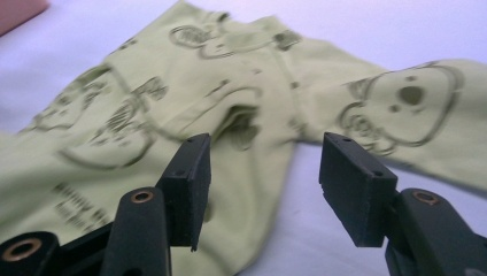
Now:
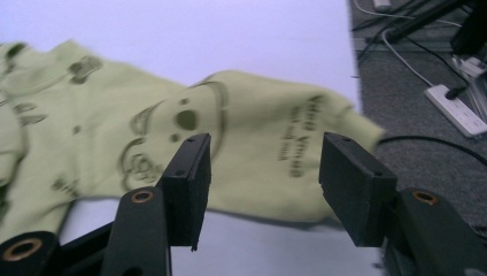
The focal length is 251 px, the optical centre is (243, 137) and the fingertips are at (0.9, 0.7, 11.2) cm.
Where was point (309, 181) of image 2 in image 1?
out of view
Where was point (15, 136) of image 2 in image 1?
[251, 79]
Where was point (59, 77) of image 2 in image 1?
[265, 43]
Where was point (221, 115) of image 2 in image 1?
[451, 97]
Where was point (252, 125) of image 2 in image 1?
[480, 112]
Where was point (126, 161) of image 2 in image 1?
[345, 119]
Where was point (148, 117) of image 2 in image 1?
[370, 86]
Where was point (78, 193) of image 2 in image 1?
[305, 135]
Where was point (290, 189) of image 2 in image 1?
out of view
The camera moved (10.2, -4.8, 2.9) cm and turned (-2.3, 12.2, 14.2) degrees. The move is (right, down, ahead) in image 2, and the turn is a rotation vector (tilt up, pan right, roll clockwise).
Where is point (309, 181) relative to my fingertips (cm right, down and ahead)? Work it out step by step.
In image 1: out of view, so can't triangulate
Estimated depth ≈ 14.5 cm
Right of the camera = (x - centre x) × depth / focal length = (309 - 243) × 14.5 / 251 = 3.8 cm
Down from the camera = (y - centre y) × depth / focal length = (181 - 137) × 14.5 / 251 = 2.5 cm
Offset = (right, down, depth) - fingertips = (3.8, 2.5, 14.5) - (0.9, 0.7, 11.2) = (2.9, 1.8, 3.3) cm
Between the fingers? no
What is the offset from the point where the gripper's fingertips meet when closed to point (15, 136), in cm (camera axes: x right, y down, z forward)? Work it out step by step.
In image 1: (251, 79)
Lens distortion: small
Without the rotation = (251, 79) rotated by (2.3, -12.2, -14.2) degrees = (181, 73)
Disparity in x = 181 - 15 = 166 px
Pixels from centre = 181 - 243 = -62 px
Depth = (focal length × move right - pixels from centre × move ahead) / disparity = (251 × 10.2 - (-62) × 2.9) / 166 = (2560.2 - (-179.8)) / 166 = 2740 / 166 = 16.5 cm
Right of the camera = (x - centre x) × depth / focal length = (15 - 243) × 16.5 / 251 = -15.0 cm
Down from the camera = (y - centre y) × depth / focal length = (136 - 137) × 16.5 / 251 = -0.1 cm
Offset = (right, down, depth) - fingertips = (-15.0, -0.1, 16.5) - (0.9, 0.7, 11.2) = (-15.9, -0.8, 5.3) cm
Between the fingers? no
